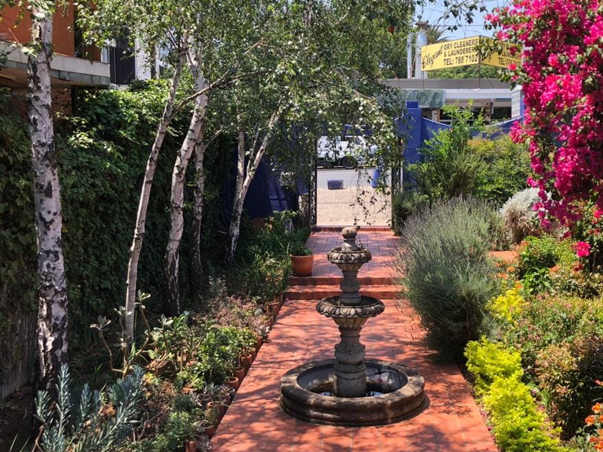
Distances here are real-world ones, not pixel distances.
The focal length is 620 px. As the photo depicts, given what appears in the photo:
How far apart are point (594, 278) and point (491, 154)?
6.91m

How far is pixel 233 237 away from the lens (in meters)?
10.2

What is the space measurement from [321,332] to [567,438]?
392 centimetres

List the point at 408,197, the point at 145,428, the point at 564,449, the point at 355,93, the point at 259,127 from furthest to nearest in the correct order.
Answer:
the point at 408,197, the point at 259,127, the point at 355,93, the point at 145,428, the point at 564,449

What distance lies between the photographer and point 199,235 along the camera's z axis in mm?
8674

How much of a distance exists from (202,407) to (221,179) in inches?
262

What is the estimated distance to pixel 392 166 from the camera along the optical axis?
20.8 feet

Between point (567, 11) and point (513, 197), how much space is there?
28.4 feet

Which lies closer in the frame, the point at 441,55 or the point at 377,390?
the point at 377,390

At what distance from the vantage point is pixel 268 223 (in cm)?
1234

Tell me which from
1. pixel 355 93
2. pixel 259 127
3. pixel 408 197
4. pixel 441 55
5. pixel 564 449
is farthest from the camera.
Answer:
pixel 441 55

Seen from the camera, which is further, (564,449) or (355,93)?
(355,93)

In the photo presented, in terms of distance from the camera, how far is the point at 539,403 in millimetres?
4915

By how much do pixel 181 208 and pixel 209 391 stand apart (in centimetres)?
238

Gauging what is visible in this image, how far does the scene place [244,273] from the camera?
366 inches

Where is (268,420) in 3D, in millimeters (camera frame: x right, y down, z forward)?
(-271, 1651, 5398)

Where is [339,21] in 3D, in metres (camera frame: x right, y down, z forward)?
(0.49, -2.67, 8.00)

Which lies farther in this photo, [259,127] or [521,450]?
[259,127]

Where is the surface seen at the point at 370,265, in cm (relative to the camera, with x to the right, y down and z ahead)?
(123, 71, 1101)

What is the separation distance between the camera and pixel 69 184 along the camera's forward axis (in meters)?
5.78

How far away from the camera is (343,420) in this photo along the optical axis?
5.23m

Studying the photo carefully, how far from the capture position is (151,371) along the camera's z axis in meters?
5.78

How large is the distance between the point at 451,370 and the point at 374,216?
1014 cm
